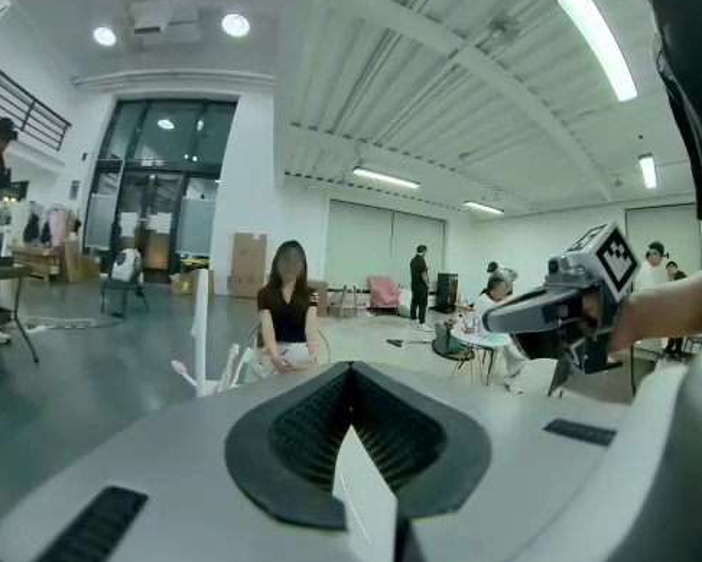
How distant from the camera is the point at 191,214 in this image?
13.152ft

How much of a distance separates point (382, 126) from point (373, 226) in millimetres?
2797

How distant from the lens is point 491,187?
3.74 metres

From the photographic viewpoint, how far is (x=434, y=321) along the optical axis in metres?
4.67

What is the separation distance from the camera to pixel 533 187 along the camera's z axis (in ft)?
10.82

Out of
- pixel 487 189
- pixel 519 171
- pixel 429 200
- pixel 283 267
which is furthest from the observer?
pixel 429 200

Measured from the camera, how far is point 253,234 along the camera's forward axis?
4.05 meters

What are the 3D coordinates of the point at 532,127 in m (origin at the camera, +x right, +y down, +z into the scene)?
(2.164, -1.729, 1.755)

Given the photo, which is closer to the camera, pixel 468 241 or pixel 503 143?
pixel 503 143

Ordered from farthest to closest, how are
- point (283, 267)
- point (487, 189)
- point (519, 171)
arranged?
point (487, 189) > point (519, 171) > point (283, 267)

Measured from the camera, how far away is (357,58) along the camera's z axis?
130.8cm

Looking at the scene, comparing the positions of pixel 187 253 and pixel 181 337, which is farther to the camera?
pixel 187 253

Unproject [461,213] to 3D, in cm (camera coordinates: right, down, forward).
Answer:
(325.8, -193.7, 581.0)

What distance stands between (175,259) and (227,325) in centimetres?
283.8

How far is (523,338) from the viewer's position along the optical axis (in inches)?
8.25

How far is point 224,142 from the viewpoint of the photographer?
13.044 ft

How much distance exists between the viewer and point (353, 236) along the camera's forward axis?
4.91 m

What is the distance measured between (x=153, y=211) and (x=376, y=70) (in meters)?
5.10

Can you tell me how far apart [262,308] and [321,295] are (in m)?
3.21

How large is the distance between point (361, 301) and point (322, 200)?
2464 millimetres

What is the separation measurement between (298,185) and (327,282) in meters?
2.18

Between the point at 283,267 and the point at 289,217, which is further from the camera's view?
the point at 289,217

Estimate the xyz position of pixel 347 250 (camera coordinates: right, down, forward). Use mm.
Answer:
(-81, -689, 4903)
